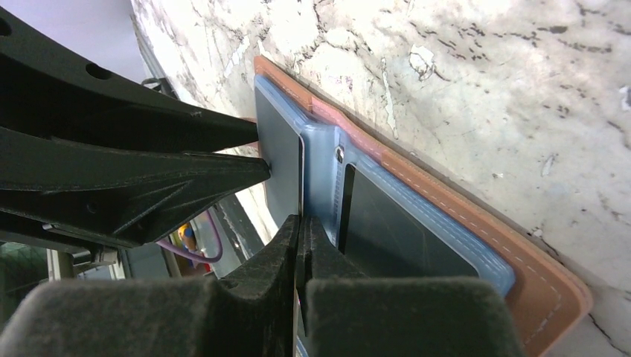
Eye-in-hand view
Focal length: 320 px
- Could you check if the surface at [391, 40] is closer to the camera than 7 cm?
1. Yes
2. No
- 2. No
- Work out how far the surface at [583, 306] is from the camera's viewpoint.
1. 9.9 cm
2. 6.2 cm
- 2. 6.2 cm
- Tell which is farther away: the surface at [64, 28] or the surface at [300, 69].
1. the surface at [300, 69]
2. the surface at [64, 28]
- 2. the surface at [64, 28]
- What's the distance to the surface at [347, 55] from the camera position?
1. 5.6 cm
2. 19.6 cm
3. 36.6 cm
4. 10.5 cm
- 4. 10.5 cm
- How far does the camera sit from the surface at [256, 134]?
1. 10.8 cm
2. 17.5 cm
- 2. 17.5 cm
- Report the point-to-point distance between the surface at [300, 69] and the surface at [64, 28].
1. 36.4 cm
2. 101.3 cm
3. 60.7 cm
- 3. 60.7 cm
